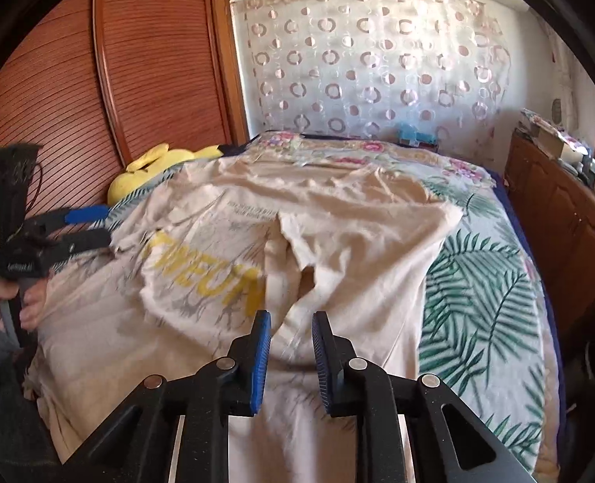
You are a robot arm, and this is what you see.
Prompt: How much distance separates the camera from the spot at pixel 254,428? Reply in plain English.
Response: 0.105 metres or so.

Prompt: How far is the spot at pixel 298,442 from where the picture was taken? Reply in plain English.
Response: Approximately 0.097 metres.

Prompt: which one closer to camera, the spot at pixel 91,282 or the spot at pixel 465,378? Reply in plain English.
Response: The spot at pixel 465,378, I think.

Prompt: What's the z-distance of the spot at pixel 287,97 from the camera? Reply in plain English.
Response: That's 1.859 metres.

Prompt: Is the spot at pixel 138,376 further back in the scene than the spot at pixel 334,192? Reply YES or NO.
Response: NO.

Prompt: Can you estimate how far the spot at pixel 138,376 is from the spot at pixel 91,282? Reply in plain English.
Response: Estimated: 0.159 metres.

